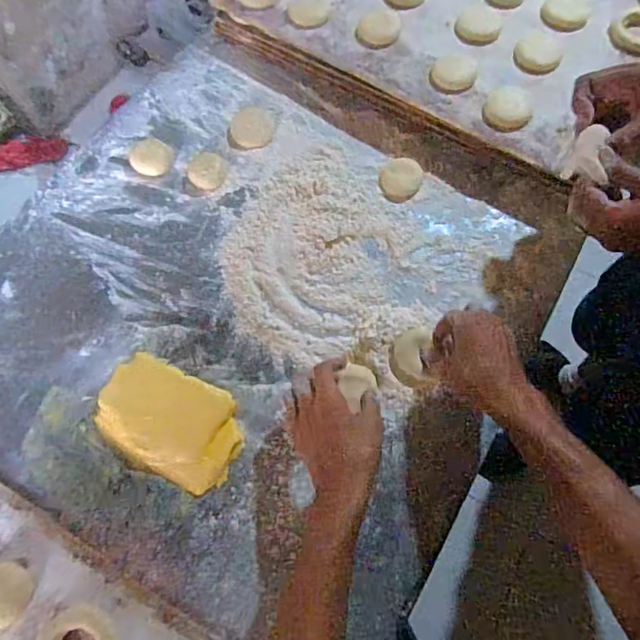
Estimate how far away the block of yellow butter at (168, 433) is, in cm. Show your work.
Endpoints: (99, 391), (236, 457)
Actual span ≈ 15.9 cm
Span in pixels = √((236 − 99)² + (457 − 391)²) = 152 px
Focal length ≈ 500 px
Depth = focal length × actual span / span in pixels = 500 × 15.9 / 152 = 52.3 cm
